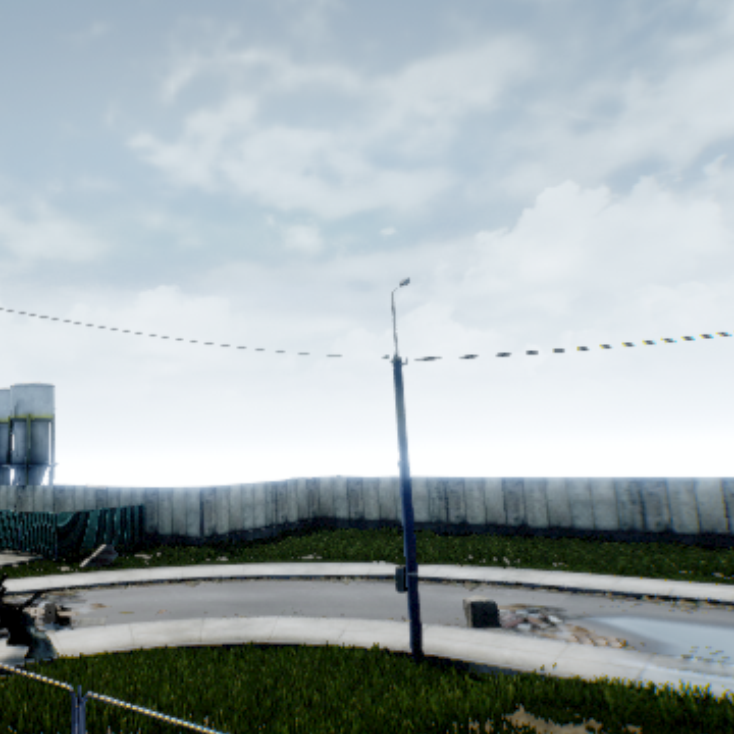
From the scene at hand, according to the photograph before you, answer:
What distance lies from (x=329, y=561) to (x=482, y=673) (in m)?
17.2

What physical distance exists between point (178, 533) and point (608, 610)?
79.2ft

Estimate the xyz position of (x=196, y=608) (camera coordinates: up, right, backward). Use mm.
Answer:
(-8814, -6377, -23513)

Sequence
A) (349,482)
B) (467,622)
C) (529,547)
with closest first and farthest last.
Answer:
(467,622) < (529,547) < (349,482)

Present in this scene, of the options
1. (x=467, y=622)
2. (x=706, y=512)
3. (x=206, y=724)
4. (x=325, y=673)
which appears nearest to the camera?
(x=206, y=724)

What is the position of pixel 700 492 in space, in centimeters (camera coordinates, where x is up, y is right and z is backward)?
(-637, 1655, -3740)

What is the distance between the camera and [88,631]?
770 inches

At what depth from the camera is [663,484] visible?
38.2m

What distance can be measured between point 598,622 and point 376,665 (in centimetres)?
925

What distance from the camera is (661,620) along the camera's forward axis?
2258 centimetres

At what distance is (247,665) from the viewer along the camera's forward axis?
16.0 meters

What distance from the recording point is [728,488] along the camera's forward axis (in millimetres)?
36869

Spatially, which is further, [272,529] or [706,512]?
[272,529]

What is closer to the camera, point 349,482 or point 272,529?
point 272,529

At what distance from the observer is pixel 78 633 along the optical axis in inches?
761

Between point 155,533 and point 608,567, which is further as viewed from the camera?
point 155,533

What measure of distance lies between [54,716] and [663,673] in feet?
44.7

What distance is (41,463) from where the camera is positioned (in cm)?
5802

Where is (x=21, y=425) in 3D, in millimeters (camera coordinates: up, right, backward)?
(-5649, -32921, -57464)

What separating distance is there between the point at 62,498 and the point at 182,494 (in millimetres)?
12063

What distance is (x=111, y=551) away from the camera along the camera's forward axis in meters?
32.4

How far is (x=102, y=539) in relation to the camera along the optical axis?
36.9 meters

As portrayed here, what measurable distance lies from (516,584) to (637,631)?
6.62 m
